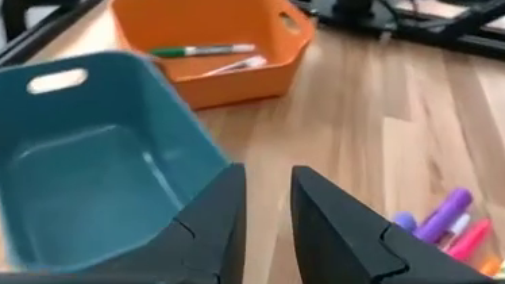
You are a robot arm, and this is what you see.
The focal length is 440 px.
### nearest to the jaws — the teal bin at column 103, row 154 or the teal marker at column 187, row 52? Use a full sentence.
Checking the teal bin at column 103, row 154 against the teal marker at column 187, row 52, the one nearer my gripper is the teal bin.

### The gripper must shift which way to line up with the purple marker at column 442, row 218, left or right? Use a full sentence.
Relative to my fingers, the purple marker at column 442, row 218 is on my right.

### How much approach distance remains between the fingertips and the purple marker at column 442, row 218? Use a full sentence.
The gripper's remaining advance to be level with the purple marker at column 442, row 218 is 21.7 centimetres.

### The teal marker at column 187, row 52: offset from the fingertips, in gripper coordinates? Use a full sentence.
Measured from the fingertips in the gripper's frame, the teal marker at column 187, row 52 lies 7.3 centimetres left, 5.9 centimetres down and 43.5 centimetres forward.

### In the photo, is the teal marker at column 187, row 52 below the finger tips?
No.

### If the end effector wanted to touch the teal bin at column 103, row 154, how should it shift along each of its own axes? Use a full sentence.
In the end effector's own frame, reaching the teal bin at column 103, row 154 takes a move of 13.2 centimetres left, 11.6 centimetres down and 26.2 centimetres forward.

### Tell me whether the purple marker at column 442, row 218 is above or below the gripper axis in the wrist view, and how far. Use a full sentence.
In the end effector's frame, the purple marker at column 442, row 218's up/down displacement from the approach line is 15.3 centimetres down.

